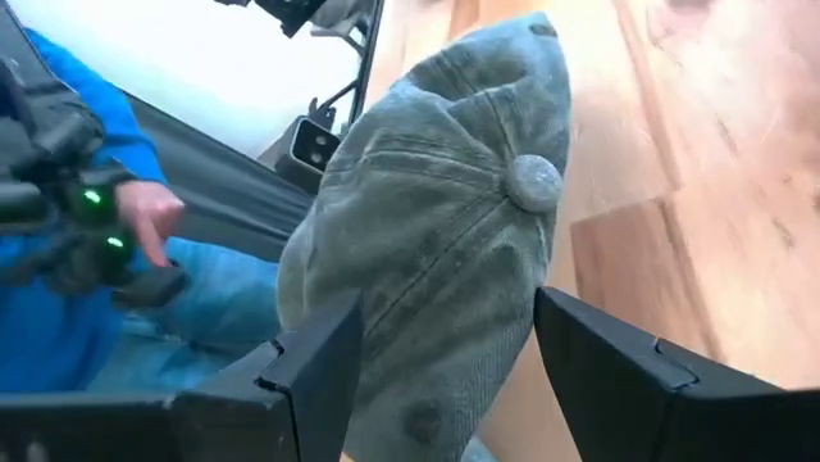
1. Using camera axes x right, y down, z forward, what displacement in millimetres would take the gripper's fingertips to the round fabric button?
(22, -33, 4)
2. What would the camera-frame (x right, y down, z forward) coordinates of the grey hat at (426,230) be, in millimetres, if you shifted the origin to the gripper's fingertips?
(-8, -19, 3)
